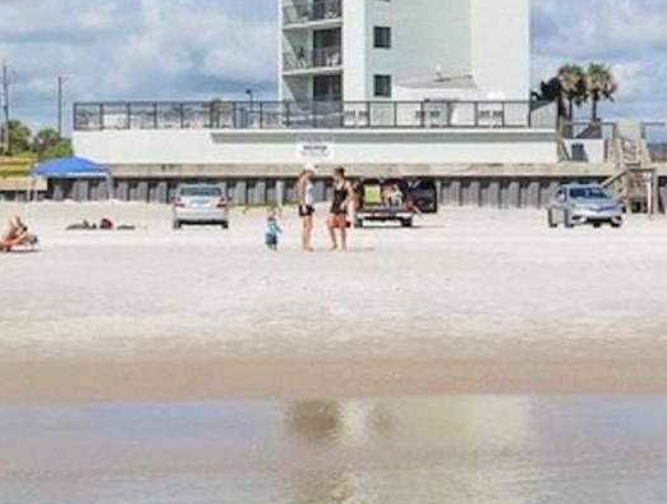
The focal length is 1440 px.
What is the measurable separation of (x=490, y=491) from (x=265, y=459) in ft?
6.09

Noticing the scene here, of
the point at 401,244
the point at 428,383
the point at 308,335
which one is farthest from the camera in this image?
the point at 401,244

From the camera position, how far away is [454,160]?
6450 centimetres

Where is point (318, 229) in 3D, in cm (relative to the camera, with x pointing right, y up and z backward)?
(-42, 66, -4203)

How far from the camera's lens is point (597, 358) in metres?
14.5

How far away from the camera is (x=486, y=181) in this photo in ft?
196

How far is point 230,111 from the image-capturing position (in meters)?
65.7

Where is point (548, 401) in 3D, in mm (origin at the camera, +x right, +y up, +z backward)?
(1860, -1285, -12422)

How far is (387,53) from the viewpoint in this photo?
76967 mm

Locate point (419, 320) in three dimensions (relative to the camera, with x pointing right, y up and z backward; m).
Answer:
(1.02, -0.81, -17.06)

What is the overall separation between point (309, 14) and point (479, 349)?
216 ft

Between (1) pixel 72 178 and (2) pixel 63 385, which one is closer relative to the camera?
(2) pixel 63 385

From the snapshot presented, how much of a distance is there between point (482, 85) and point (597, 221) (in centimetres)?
3528

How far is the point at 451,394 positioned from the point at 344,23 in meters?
65.2

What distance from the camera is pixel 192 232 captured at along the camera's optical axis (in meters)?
38.9

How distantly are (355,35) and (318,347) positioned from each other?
204 feet

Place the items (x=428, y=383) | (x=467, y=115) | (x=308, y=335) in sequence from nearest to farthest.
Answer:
1. (x=428, y=383)
2. (x=308, y=335)
3. (x=467, y=115)

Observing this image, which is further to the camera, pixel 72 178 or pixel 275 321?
pixel 72 178

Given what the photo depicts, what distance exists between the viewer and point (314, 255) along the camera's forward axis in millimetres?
27210

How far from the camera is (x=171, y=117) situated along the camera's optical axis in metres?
65.4

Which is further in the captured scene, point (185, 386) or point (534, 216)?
point (534, 216)

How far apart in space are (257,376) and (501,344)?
2.91 m

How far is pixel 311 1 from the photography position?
79390mm
